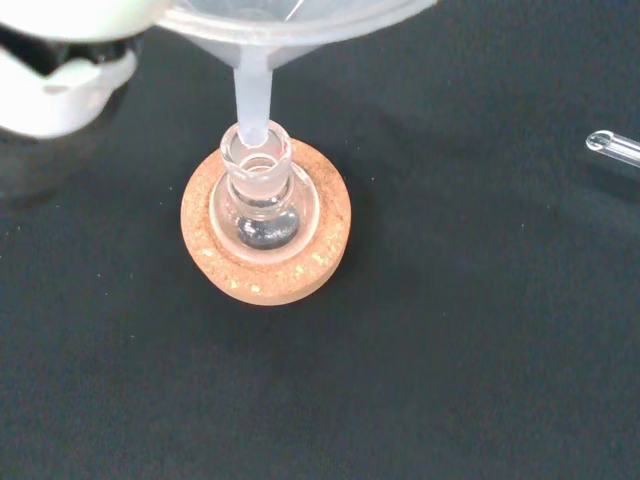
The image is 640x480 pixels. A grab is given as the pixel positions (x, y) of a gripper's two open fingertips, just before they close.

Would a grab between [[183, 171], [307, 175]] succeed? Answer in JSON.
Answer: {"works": false, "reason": "misses"}

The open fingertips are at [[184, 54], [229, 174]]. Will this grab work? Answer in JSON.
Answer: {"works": false, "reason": "finger_hits_object"}

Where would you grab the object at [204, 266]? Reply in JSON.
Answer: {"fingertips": [[201, 114], [345, 89]]}

